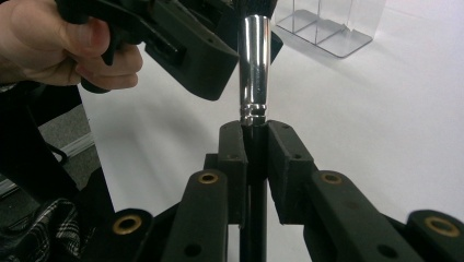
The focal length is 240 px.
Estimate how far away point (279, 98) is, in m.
0.263
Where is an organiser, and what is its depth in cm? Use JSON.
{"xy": [328, 25], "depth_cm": 26.9}
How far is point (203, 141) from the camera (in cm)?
24.7
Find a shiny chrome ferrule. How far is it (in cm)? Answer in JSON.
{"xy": [254, 66], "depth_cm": 8.8}
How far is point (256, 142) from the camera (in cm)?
8.7
